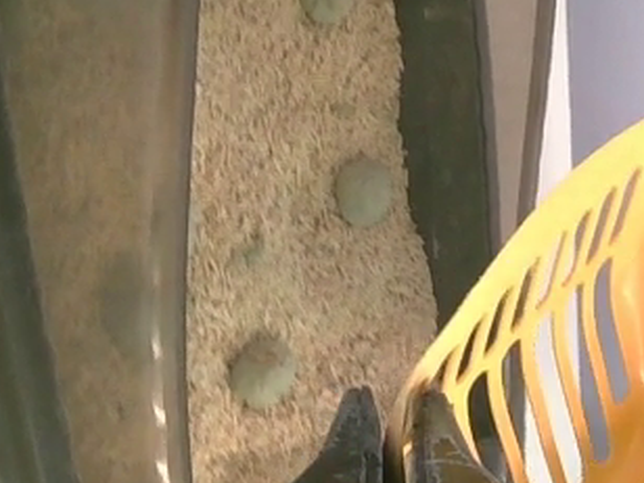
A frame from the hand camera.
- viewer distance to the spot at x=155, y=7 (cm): 19
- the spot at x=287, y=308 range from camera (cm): 36
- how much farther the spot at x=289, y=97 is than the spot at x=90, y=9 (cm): 17
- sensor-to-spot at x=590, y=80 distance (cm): 71
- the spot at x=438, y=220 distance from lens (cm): 42
